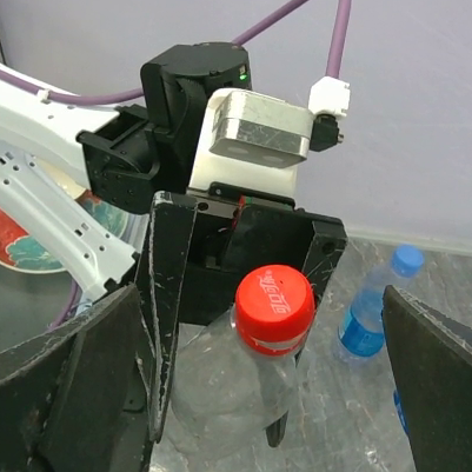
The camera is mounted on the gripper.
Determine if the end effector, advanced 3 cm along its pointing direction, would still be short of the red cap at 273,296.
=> No
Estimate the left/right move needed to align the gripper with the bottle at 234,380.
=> 1.2 cm to the left
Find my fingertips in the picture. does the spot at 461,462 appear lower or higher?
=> Lower
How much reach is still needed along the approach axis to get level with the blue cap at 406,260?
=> ~22.2 cm
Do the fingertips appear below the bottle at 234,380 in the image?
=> No
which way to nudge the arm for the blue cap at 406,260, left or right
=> Right
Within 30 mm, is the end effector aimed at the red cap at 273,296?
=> Yes
